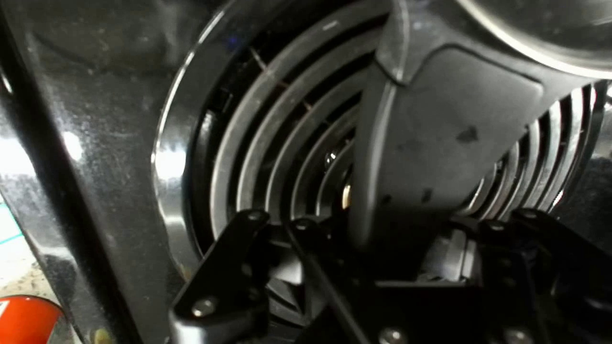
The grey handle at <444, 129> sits 0.092 meters from the camera.
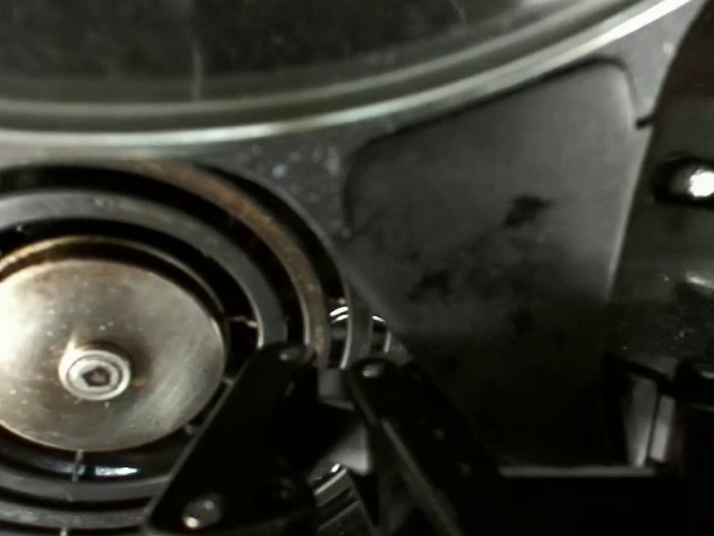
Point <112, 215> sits 0.138 meters from the camera.
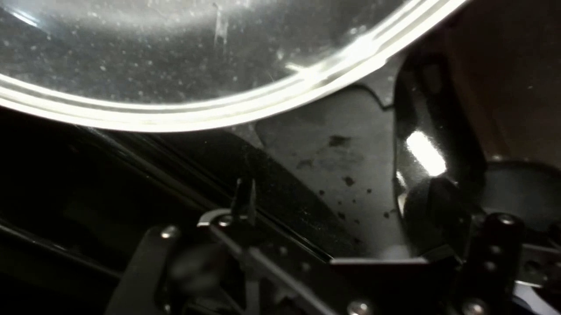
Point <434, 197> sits 0.153 meters from the camera.
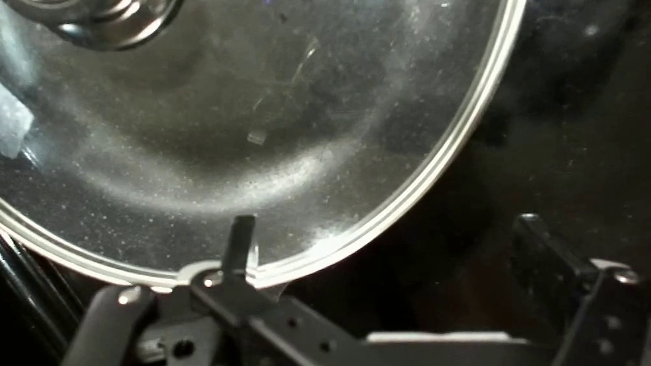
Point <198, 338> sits 0.112 meters from the camera.
